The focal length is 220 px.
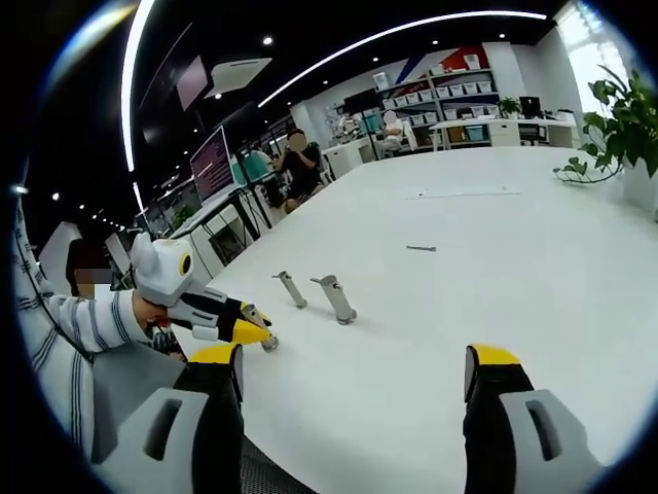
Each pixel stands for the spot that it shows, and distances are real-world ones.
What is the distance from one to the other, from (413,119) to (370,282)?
5420 mm

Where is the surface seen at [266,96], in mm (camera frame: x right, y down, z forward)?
(-1800, -3640, 3930)

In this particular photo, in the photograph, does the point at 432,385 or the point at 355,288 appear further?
the point at 355,288

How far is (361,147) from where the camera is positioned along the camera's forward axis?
3.65 meters

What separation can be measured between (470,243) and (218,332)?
366 millimetres

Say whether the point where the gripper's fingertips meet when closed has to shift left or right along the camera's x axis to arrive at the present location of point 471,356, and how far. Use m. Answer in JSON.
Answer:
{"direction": "right", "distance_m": 0.086}

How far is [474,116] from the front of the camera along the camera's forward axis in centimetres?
348.6

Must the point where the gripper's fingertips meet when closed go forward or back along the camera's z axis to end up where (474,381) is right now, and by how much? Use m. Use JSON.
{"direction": "back", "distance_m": 0.024}

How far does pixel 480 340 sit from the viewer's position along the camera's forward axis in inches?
6.79

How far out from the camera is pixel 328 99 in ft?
16.48

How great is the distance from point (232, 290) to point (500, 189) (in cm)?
66.0

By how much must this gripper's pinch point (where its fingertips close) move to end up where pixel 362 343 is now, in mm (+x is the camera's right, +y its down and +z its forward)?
(17, 40, 102)

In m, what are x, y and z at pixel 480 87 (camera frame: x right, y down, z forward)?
(2.959, -3.532, 2.981)

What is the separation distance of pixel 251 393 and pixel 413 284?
0.25m

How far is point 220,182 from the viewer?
0.69 meters

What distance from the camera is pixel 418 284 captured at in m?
0.27

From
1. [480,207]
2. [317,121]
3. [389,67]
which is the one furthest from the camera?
[317,121]

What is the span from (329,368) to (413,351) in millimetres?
91

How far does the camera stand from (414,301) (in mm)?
252

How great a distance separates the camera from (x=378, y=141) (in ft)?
12.31

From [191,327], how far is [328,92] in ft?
21.55

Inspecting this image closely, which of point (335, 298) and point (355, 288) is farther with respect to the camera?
point (355, 288)

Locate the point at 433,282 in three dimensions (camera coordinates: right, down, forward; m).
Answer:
(0.117, 0.040, 0.265)

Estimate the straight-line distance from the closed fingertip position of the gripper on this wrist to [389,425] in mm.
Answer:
94

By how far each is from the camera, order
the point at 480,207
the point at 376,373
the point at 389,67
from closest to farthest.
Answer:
the point at 376,373 < the point at 480,207 < the point at 389,67

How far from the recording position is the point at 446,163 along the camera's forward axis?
2.311 ft

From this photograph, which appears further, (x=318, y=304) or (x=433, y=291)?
(x=318, y=304)
